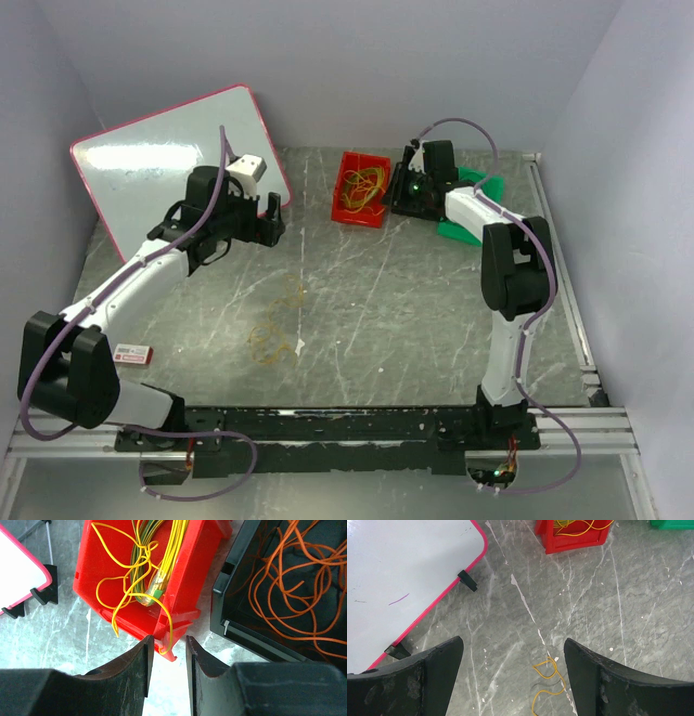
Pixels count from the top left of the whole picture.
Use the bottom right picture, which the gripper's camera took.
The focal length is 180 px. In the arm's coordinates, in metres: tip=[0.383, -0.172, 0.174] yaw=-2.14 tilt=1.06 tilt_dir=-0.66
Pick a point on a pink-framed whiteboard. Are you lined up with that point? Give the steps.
Pink-framed whiteboard: at (395, 581)
Going straight down, the gripper lands at: (502, 643)
Error right in the image ≈ -0.148 m
Error up in the image ≈ 0.079 m
Image right, in the arm's axes = (cos(yaw), sin(yaw)) = (cos(-2.14), sin(-2.14)) = (-0.539, -0.842)
Image up, in the arm's axes = (-sin(yaw), cos(yaw)) = (0.842, -0.539)
Move = error right × image right + error up × image up = -0.148 × (-0.539, -0.842) + 0.079 × (0.842, -0.539) = (0.146, 0.082) m
Goal = tip + move = (0.383, -0.172) + (0.146, 0.082) = (0.529, -0.090) m
Length of the move = √(0.146² + 0.082²) = 0.167 m
Lined up (within 0.02 m)? 0.167 ≥ 0.02, so no
